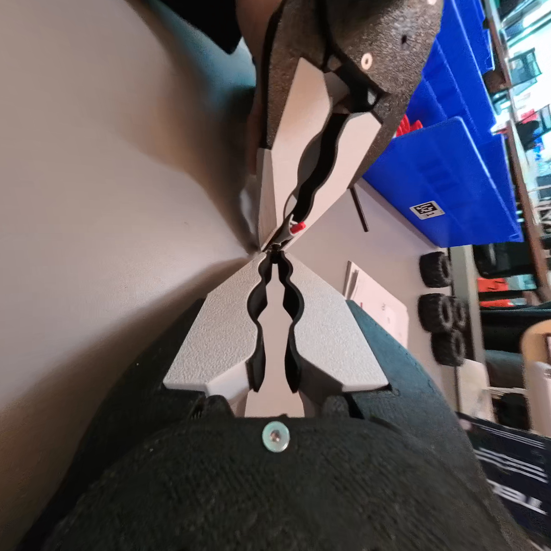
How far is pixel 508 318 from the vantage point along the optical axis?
2.118 ft

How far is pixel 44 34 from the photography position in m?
0.113

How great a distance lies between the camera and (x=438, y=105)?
37.1 cm

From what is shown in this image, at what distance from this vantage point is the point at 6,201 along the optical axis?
9.7 centimetres

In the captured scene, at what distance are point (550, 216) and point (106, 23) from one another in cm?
252.3

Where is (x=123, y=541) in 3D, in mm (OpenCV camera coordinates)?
(-24, 43, 37)

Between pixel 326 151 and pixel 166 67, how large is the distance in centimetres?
11.8

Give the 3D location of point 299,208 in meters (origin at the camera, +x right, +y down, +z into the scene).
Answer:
(0.016, -0.045, 0.156)

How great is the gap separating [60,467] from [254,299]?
105mm

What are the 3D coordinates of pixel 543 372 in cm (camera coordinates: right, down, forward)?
(32.7, 11.9, 28.3)

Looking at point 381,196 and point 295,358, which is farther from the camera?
point 381,196

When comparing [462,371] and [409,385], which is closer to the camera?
[409,385]

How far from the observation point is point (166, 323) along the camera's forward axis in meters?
0.127

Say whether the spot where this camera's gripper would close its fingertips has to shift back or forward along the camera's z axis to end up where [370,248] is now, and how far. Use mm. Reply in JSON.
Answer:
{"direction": "forward", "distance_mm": 122}

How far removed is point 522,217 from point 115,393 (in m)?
2.195

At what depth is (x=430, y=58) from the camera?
0.316 meters

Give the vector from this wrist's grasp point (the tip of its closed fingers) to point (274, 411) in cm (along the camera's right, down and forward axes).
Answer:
(-0.1, 10.9, 0.8)

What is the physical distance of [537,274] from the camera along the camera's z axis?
4.130ft

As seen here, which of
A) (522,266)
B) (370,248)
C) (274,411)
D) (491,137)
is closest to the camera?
(274,411)

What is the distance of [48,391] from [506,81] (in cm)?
384.4

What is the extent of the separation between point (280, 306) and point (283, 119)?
0.393 ft

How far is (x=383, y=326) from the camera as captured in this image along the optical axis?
0.263m

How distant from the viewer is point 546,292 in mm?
1235

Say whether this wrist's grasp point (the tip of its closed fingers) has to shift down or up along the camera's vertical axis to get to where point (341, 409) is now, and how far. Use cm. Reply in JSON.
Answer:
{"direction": "down", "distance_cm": 4.8}

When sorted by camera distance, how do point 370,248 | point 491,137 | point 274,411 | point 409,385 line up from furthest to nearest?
point 491,137 → point 370,248 → point 274,411 → point 409,385

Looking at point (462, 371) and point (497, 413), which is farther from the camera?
point (497, 413)

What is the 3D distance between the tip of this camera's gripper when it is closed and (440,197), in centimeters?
26.6
